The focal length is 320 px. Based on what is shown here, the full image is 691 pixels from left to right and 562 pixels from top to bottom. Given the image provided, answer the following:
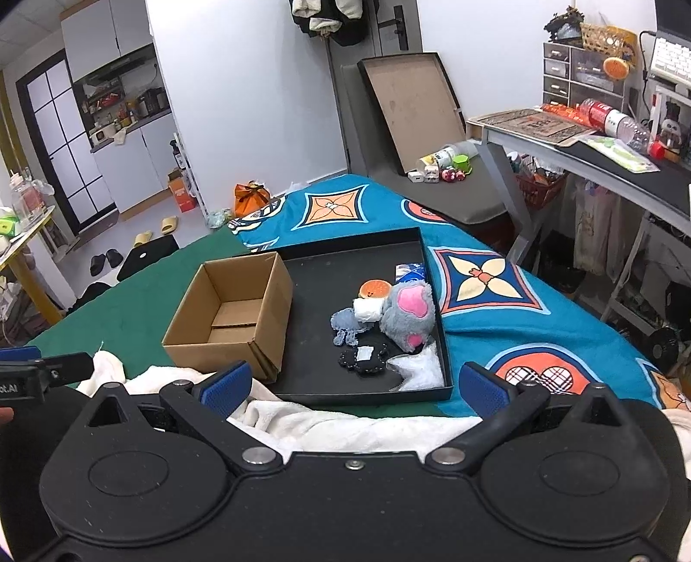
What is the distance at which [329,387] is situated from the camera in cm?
43.6

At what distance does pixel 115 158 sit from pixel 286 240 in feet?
8.268

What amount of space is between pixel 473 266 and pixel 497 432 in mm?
535

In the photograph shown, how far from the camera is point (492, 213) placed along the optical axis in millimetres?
751

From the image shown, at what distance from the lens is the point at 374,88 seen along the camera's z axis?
2.925 ft

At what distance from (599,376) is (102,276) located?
2473 millimetres

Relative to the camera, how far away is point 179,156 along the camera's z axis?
1689 millimetres

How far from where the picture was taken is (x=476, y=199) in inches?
31.63

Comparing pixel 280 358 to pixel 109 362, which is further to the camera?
pixel 109 362

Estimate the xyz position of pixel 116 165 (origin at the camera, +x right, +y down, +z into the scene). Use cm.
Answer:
(-208.1, -103.5, 210.5)

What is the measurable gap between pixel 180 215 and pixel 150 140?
86.1 cm

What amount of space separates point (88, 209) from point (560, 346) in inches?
151.01

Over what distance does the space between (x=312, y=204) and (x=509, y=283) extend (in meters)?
0.557

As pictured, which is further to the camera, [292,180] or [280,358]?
[292,180]

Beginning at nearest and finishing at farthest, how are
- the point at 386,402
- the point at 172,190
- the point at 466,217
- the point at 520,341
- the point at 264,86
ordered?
the point at 386,402, the point at 520,341, the point at 466,217, the point at 264,86, the point at 172,190

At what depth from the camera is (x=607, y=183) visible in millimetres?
348

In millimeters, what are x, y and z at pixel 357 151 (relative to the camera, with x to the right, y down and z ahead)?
(15, -821, 1874)

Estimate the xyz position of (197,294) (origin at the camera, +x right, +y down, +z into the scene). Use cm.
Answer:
(-26.9, 1.6, 50.4)

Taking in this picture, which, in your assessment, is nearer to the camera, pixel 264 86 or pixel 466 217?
pixel 466 217

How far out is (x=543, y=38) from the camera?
59.2 centimetres

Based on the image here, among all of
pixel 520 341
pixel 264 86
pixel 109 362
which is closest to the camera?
pixel 520 341

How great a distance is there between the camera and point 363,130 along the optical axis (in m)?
0.948

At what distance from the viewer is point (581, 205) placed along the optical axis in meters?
0.667
